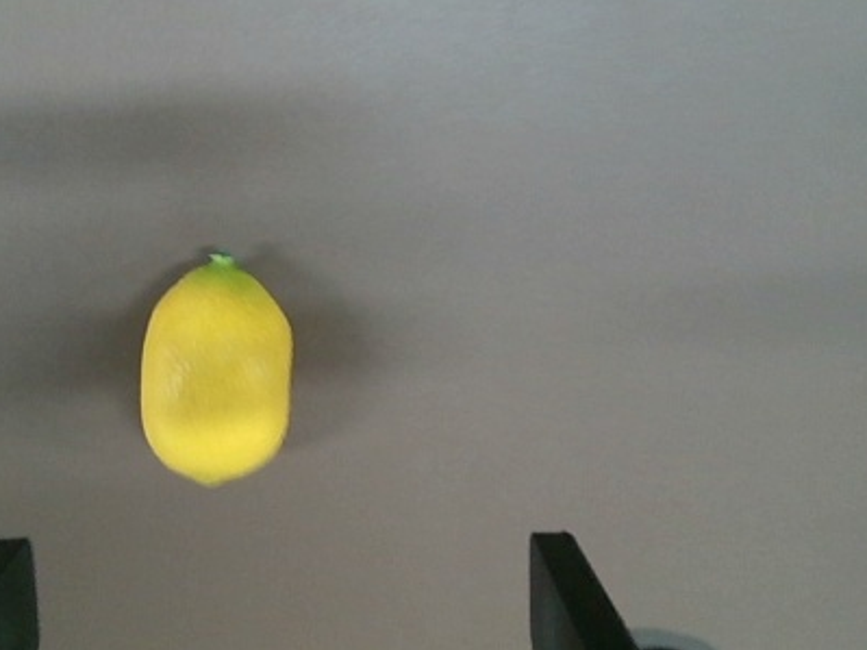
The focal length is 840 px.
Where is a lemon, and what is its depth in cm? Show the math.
Position in the image: (216, 355)
Endpoints: (217, 255), (217, 483)
Apparent span = 483 - 255 = 228 px
True span ≈ 9.3 cm
Distance from the camera = focal length · true span / apparent span = 840 · 9.3 / 228 = 34.3 cm
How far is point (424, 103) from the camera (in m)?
0.354
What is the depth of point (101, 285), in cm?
37.0
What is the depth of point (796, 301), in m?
0.376
